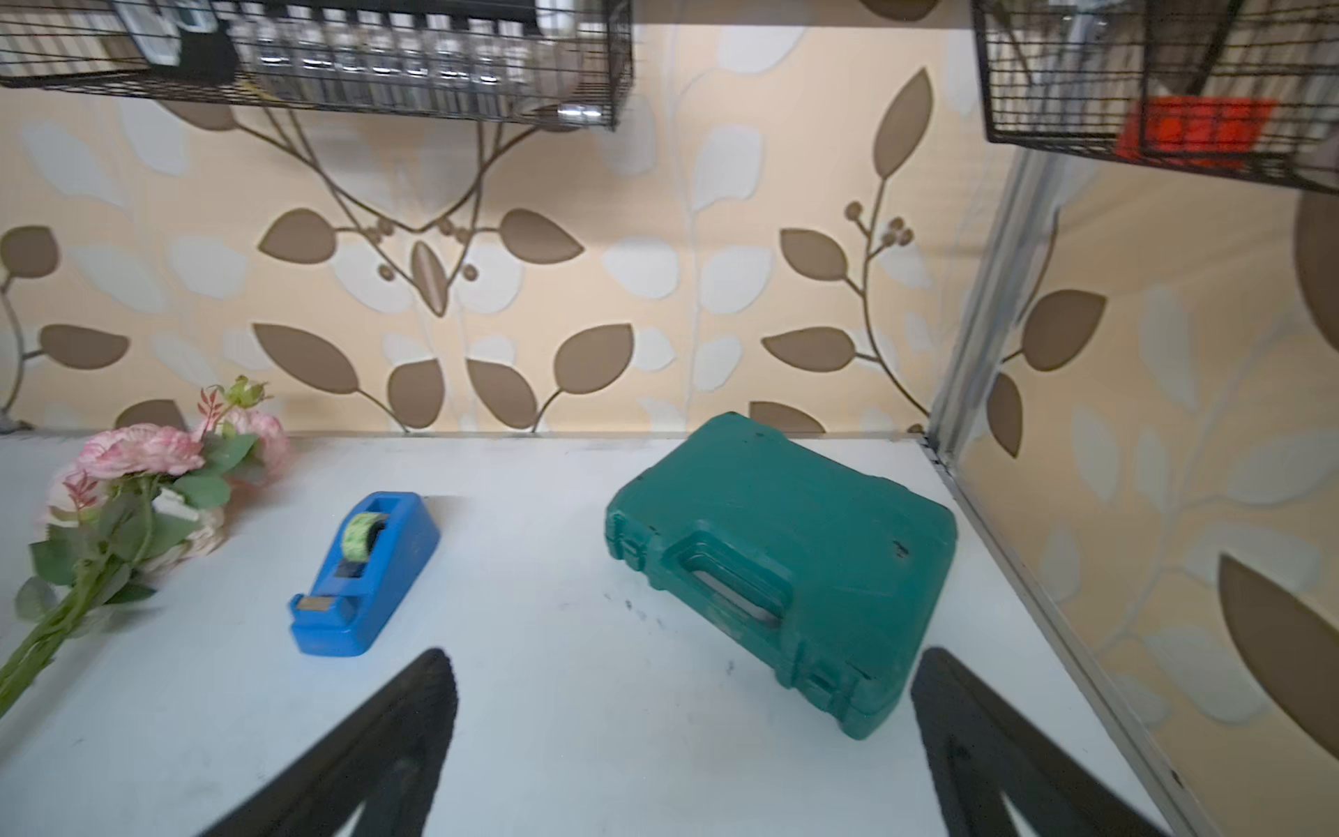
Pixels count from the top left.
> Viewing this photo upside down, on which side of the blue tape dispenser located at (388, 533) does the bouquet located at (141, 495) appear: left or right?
right
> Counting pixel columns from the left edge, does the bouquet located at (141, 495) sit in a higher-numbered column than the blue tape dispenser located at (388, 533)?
no
